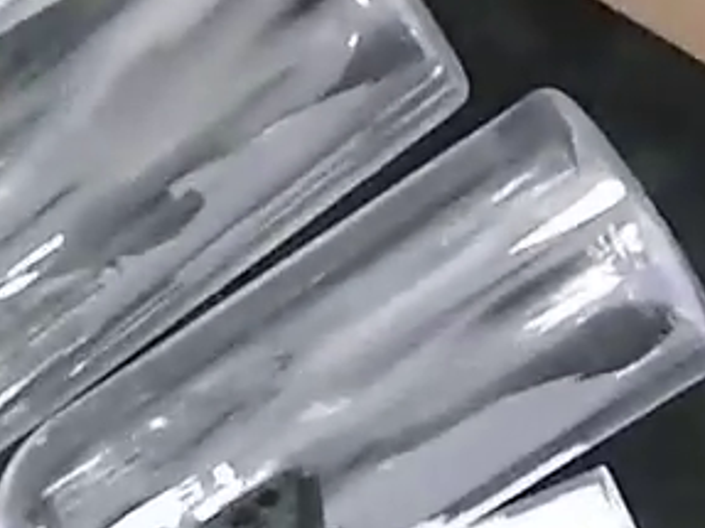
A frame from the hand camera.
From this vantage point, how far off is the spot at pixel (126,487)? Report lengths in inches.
5.7 inches.
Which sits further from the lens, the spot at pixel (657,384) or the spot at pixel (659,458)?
The spot at pixel (659,458).
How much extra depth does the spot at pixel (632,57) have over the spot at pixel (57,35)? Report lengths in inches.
1.0 inches.
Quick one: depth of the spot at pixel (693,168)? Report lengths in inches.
6.4 inches.
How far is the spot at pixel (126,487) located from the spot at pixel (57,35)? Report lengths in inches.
2.2 inches.
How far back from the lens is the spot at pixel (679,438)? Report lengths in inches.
6.6 inches.
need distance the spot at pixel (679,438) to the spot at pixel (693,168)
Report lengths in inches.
1.6 inches.
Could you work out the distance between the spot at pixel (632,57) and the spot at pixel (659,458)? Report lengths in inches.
2.4 inches.
